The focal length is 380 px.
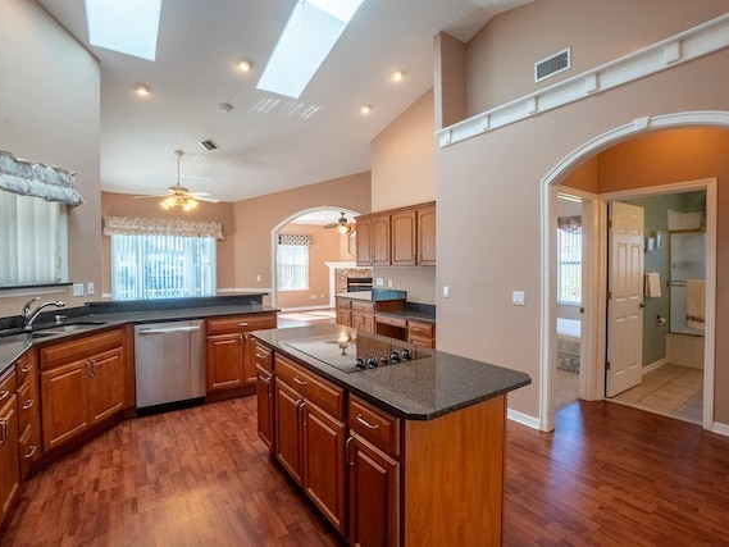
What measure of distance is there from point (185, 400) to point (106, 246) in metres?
5.35

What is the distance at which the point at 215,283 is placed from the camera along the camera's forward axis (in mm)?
8427

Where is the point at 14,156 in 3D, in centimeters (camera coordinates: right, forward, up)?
(-249, 273, 83)

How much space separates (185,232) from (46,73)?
5.19 m

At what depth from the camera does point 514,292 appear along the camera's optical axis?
3.35m

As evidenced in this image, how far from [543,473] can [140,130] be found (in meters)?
5.78

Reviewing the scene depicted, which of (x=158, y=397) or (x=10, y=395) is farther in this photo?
(x=158, y=397)

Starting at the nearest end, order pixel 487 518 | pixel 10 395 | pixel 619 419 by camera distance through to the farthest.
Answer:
pixel 487 518 → pixel 10 395 → pixel 619 419

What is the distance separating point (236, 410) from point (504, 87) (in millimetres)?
4077

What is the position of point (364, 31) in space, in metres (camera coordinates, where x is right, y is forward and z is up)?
(0.00, 3.66, 2.34)

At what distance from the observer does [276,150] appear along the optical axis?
5952 mm

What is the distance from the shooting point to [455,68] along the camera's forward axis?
3.98 meters

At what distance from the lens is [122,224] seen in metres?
7.54

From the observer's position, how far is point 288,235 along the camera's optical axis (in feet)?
35.9

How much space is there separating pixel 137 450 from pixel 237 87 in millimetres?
3677

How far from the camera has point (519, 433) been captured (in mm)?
3134

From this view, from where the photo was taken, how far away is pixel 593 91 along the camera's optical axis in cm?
278

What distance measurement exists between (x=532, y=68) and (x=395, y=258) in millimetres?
2555

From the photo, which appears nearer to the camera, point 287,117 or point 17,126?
point 17,126

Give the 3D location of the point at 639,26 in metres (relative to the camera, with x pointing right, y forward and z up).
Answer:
(2.01, 2.73, 1.81)

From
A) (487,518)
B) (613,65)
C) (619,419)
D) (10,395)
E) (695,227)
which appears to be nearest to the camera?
(487,518)

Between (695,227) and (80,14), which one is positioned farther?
(695,227)

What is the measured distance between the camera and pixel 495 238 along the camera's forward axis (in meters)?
3.49
